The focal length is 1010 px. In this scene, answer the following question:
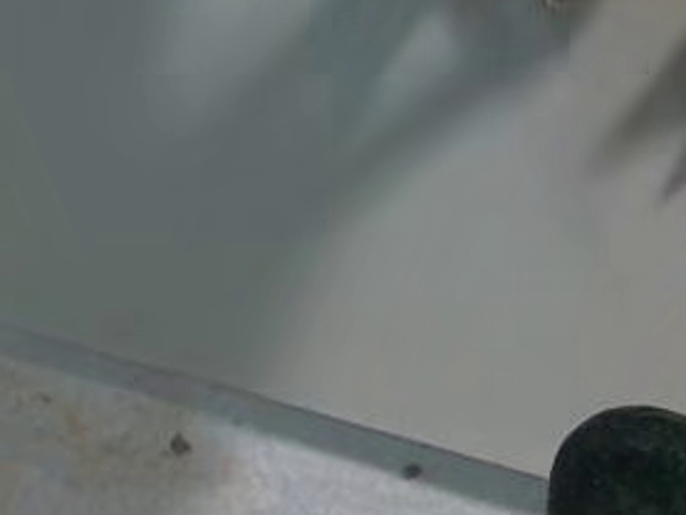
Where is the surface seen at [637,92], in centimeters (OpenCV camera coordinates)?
(5.4, -3.0, 20.4)

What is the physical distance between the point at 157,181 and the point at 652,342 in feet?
0.369

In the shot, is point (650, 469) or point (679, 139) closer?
point (650, 469)

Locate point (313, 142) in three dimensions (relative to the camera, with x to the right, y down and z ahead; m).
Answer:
(-0.006, -0.022, 0.196)

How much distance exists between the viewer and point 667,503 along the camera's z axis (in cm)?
8.8

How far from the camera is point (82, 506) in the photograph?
0.221 metres

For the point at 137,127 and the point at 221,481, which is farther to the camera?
the point at 221,481

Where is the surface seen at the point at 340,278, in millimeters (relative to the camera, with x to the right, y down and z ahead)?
(-1, 5, 208)

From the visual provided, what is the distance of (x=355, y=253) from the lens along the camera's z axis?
0.677 ft

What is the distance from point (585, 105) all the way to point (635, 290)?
4.3 centimetres

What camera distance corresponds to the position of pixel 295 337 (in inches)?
8.34

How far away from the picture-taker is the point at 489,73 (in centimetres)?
19.7

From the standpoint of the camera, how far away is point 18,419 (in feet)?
0.687

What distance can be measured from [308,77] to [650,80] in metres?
0.065

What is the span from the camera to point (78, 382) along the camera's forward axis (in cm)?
20.9

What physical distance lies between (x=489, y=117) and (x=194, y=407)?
0.085 m

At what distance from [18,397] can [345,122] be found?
8.9 cm

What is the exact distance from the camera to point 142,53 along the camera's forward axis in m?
0.183

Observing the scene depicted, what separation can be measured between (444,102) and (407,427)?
2.86 inches

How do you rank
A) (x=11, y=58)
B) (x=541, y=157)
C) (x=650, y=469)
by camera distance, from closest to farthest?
(x=650, y=469)
(x=11, y=58)
(x=541, y=157)

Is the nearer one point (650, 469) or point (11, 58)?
point (650, 469)

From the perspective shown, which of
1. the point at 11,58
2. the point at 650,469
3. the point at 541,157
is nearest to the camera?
the point at 650,469

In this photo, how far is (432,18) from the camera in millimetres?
191
